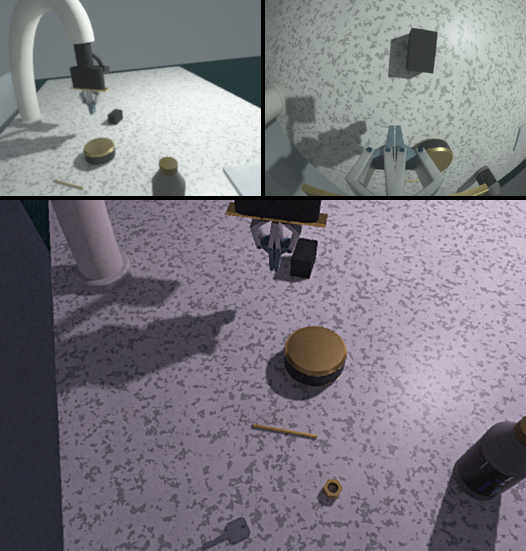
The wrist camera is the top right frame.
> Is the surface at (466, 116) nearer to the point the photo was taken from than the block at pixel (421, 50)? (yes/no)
No
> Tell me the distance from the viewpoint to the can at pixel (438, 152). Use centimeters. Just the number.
18.9
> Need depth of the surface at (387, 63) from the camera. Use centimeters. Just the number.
17.6
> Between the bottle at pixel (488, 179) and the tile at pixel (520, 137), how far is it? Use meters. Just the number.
0.183
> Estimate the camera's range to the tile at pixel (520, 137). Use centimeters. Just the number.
22.2
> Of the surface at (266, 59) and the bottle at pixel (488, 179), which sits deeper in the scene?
bottle at pixel (488, 179)
